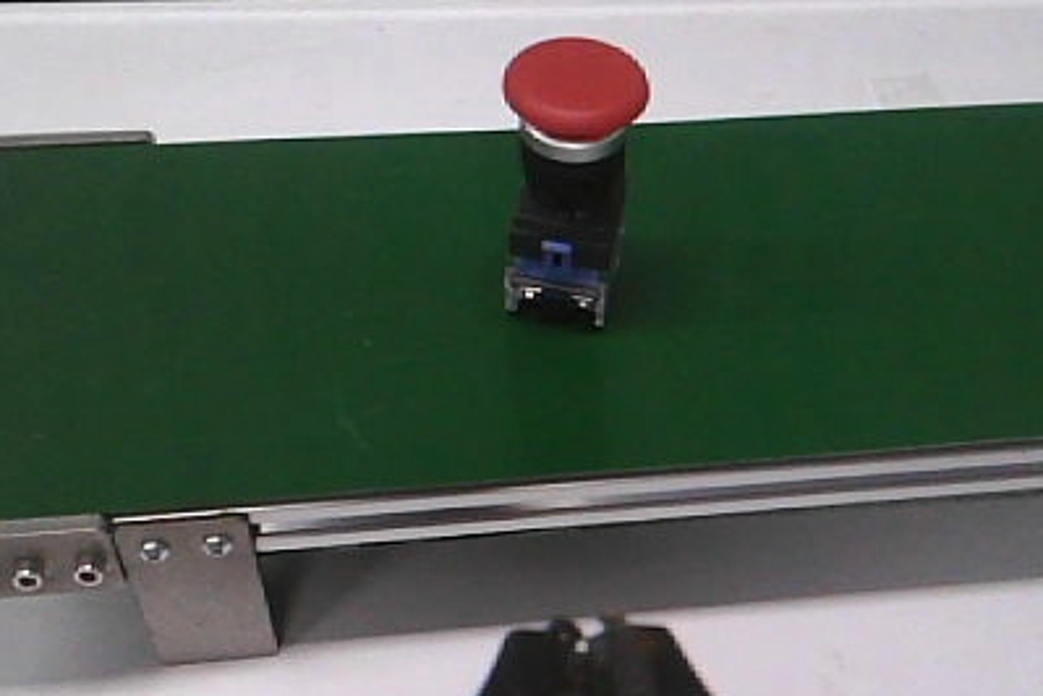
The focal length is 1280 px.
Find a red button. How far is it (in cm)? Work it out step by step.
Pixel: (579, 90)
Edges: (505, 88), (649, 88)
Size in the image = 649 − 505 = 144 px
True size ≈ 3.7 cm
Distance = focal length × true size ÷ size in the image = 1280 × 3.7 ÷ 144 = 32.9 cm
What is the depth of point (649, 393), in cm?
36.1
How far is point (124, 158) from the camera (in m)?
0.416
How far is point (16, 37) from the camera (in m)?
0.566
